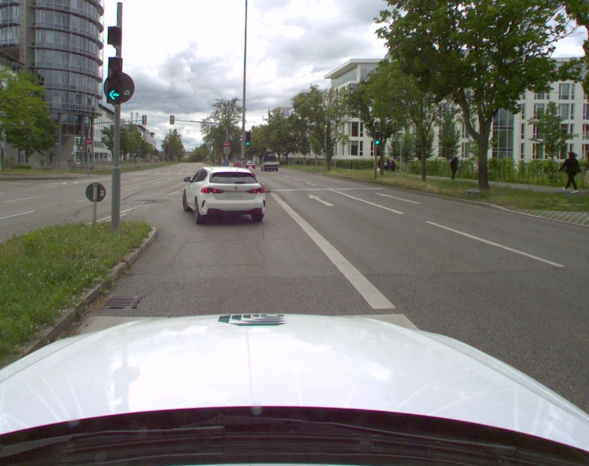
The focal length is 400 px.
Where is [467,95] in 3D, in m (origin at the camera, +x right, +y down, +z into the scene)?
(9.02, -7.24, 21.77)

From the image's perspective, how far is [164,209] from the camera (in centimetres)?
1336

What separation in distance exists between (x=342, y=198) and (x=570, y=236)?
9360 mm

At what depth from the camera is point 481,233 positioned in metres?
9.30

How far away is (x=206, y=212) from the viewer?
31.4 ft

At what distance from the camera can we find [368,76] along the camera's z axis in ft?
92.7

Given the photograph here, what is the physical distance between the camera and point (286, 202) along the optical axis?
15.6 meters

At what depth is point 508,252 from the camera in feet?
24.4

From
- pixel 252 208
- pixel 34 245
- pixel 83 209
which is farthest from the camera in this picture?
pixel 83 209

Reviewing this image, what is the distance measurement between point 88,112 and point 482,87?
7226cm

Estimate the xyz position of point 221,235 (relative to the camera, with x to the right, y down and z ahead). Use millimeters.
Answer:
(-1647, 38, 8960)

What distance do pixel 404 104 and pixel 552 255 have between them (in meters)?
18.7

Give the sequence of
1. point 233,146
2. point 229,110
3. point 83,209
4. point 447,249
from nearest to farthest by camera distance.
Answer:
point 447,249 < point 83,209 < point 233,146 < point 229,110

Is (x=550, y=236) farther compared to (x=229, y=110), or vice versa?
(x=229, y=110)

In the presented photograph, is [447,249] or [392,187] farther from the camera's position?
[392,187]

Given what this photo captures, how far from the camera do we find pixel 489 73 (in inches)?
644

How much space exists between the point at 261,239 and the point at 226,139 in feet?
138

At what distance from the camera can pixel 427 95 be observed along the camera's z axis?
22165mm

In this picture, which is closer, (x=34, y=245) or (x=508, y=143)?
(x=34, y=245)

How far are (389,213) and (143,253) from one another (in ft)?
25.8

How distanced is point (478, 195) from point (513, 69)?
226 inches

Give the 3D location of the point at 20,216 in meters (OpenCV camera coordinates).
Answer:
(-8.29, -0.44, 11.41)

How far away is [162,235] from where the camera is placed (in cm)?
897
